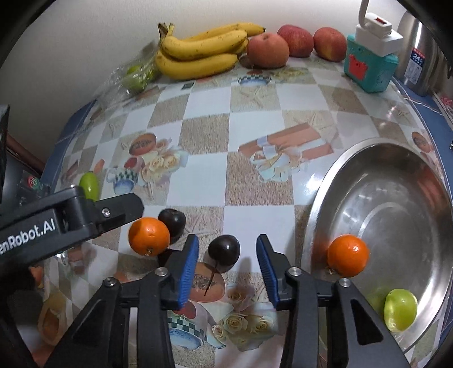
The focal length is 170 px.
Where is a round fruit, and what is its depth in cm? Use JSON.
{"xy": [348, 253], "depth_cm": 9.7}
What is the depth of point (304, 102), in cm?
18.6
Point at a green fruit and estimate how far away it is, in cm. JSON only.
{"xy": [88, 180], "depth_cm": 19.6}
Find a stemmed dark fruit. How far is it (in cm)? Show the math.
Pixel: (173, 219)
Edges: (167, 208), (180, 236)
Size in pixels = √((180 − 167)² + (236 − 208)²) = 31 px
Actual size ≈ 2.9 cm
Depth = focal length × actual size / size in pixels = 170 × 2.9 / 31 = 15.9 cm
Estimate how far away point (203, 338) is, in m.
0.12
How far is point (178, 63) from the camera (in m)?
0.24
